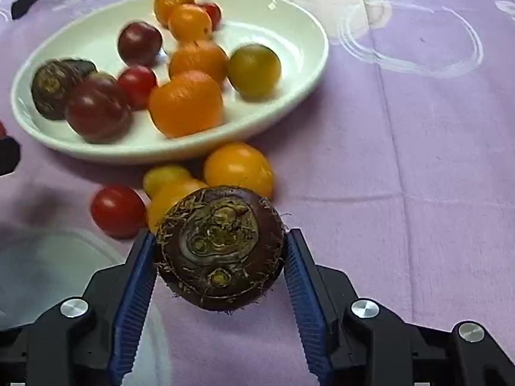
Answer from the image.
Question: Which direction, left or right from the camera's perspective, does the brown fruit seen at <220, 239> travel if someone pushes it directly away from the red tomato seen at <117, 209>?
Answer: right

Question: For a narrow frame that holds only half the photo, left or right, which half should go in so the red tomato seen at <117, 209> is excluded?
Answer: right

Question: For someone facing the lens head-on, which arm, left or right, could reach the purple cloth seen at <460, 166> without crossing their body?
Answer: left

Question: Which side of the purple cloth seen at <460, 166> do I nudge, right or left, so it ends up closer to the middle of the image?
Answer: right

